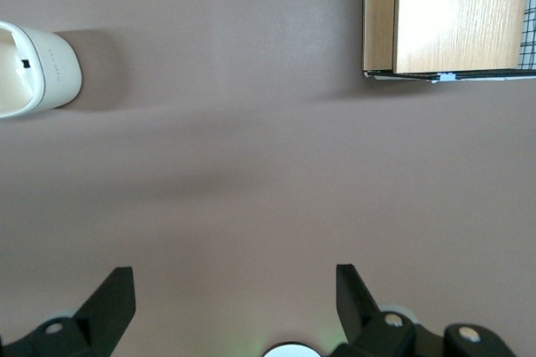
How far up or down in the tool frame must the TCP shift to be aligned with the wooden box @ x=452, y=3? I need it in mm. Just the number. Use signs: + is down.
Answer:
-194
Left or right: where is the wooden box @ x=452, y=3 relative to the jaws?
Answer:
right
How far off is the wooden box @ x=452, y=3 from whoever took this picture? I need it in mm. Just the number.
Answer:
421
